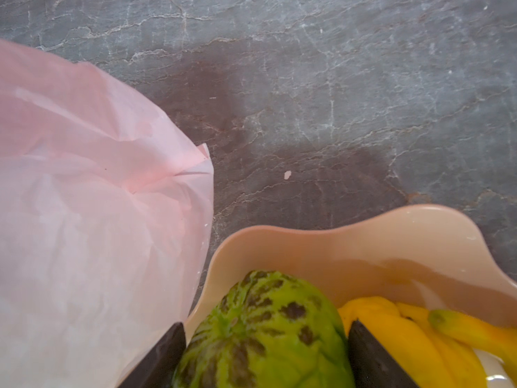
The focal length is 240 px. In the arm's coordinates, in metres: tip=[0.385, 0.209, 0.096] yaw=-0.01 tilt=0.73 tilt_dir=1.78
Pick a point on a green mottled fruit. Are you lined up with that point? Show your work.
Green mottled fruit: at (264, 364)
Spot straight below the gripper: (261, 338)
Gap right in the picture ≈ 0.007 m
Gap up in the picture ≈ 0.002 m
Picture right, in the arm's axes = (cos(yaw), sin(yaw)) = (cos(-0.01), sin(-0.01)) = (1.000, -0.010)
Picture up, in the arm's axes = (-sin(yaw), cos(yaw)) = (0.010, 1.000)
Move = gap right · picture right + gap up · picture up = 0.007 · (1.000, -0.010) + 0.002 · (0.010, 1.000) = (0.007, 0.002) m
New position = tip + move = (0.385, 0.209) + (0.007, 0.002) = (0.392, 0.211) m
Length of the move = √(0.007² + 0.002²) = 0.007 m
Lined up (within 0.02 m)? 0.007 < 0.02, so yes
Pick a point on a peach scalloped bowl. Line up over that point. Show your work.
Peach scalloped bowl: at (415, 256)
Spot straight below the gripper: (261, 338)
Gap right in the picture ≈ 0.074 m
Gap up in the picture ≈ 0.031 m
Picture right, in the arm's axes = (cos(yaw), sin(yaw)) = (cos(-0.01), sin(-0.01)) = (1.000, -0.010)
Picture up, in the arm's axes = (-sin(yaw), cos(yaw)) = (0.010, 1.000)
Move = gap right · picture right + gap up · picture up = 0.074 · (1.000, -0.010) + 0.031 · (0.010, 1.000) = (0.074, 0.030) m
New position = tip + move = (0.385, 0.209) + (0.074, 0.030) = (0.459, 0.239) m
Length of the move = √(0.074² + 0.030²) = 0.080 m
Lined up already (within 0.02 m)? 0.080 ≥ 0.02, so no
